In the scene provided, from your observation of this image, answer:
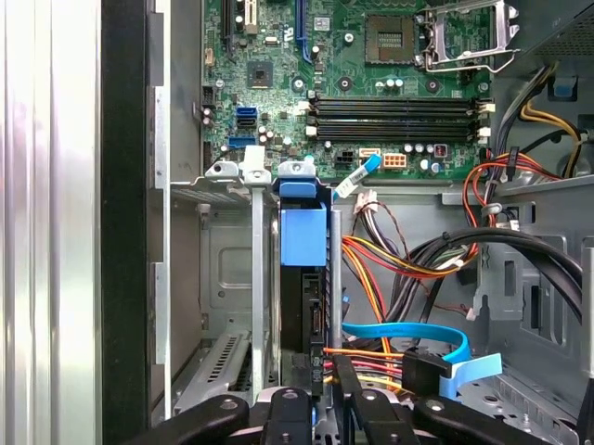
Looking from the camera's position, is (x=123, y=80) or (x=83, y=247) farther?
(x=83, y=247)

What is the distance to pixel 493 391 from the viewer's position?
0.24 metres

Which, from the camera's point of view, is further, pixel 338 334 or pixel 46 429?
pixel 46 429

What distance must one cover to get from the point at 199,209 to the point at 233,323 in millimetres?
103

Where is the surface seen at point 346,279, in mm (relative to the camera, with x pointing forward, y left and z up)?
(324, -44, -46)

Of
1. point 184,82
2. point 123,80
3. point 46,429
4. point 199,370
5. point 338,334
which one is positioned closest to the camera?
point 123,80

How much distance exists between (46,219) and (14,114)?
0.10 meters

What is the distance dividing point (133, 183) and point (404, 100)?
0.23 meters

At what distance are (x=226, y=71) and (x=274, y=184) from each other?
0.594 feet

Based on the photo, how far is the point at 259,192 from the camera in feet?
0.56

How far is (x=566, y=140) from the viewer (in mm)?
321

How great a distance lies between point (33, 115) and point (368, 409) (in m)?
0.37

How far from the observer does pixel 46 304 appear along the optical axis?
0.33m

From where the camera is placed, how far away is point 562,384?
0.23 meters

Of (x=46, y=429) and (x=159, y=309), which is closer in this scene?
(x=159, y=309)

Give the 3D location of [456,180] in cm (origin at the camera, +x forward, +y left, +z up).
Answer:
(31.6, -13.8, 4.1)

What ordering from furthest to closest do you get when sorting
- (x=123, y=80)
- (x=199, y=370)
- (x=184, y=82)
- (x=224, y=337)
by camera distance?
(x=224, y=337) > (x=184, y=82) > (x=199, y=370) > (x=123, y=80)

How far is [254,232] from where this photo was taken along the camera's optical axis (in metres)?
0.17

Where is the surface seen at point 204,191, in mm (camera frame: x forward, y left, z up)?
(203, 51, 20)

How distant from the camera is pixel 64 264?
0.33 metres

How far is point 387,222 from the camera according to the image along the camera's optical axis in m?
0.32

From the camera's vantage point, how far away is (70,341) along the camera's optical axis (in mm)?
326

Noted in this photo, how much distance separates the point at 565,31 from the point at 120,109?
286 mm
